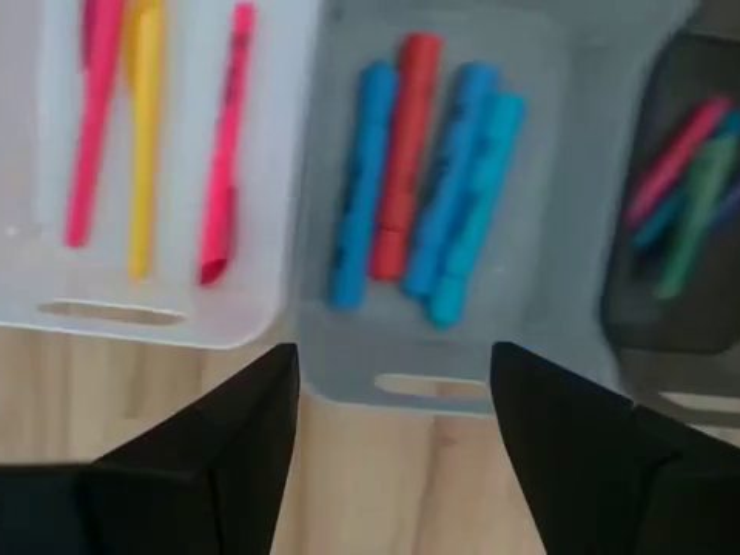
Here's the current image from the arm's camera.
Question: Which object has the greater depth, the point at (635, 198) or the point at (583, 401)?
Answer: The farther one is the point at (635, 198).

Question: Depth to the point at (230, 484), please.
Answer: Depth: 6.3 cm.

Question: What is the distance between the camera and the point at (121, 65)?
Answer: The depth is 23.4 cm.

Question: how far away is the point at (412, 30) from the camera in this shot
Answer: 24.7 cm.

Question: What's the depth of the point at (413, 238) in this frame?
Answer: I'd say 25.9 cm.

